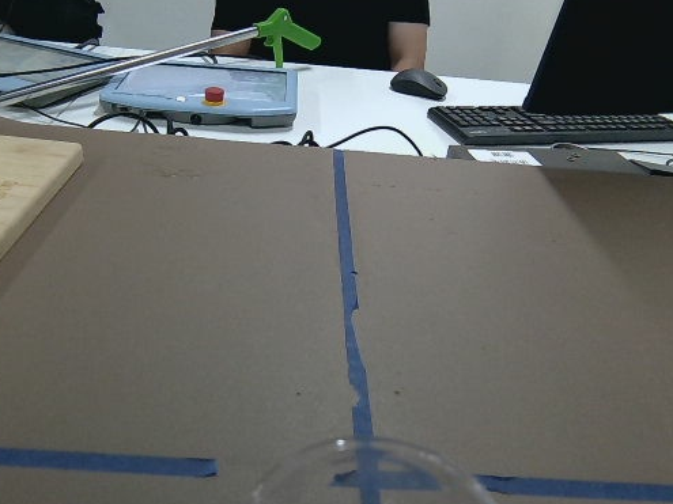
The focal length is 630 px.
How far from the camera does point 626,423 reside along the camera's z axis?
1.171ft

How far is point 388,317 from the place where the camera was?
412mm

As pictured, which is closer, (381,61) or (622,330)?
(622,330)

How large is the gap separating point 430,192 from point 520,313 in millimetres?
178

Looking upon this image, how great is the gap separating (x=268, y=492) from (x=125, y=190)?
1.051ft

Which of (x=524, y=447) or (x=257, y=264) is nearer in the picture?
(x=524, y=447)

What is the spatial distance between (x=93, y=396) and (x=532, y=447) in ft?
0.75

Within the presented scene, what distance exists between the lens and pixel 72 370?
337 millimetres

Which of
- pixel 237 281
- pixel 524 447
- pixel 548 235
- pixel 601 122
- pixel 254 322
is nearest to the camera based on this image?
pixel 524 447

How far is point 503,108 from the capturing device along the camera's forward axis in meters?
1.10

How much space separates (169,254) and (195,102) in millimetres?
533

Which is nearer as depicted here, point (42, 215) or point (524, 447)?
point (524, 447)

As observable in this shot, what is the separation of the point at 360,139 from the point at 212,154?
395 millimetres

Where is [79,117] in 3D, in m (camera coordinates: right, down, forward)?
(-0.378, -0.198, 0.902)

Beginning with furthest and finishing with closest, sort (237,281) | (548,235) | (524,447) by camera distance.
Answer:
(548,235) → (237,281) → (524,447)

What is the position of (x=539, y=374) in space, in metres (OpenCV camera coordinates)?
(0.120, 0.072, 0.382)

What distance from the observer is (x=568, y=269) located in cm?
49.0

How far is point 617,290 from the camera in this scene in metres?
0.47

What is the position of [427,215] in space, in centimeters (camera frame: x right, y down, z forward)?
(7.7, -3.2, 53.9)

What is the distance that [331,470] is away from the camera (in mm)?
288

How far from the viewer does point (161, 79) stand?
995 mm

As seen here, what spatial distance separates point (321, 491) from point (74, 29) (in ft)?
4.38

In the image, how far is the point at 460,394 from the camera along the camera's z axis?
35.9 centimetres
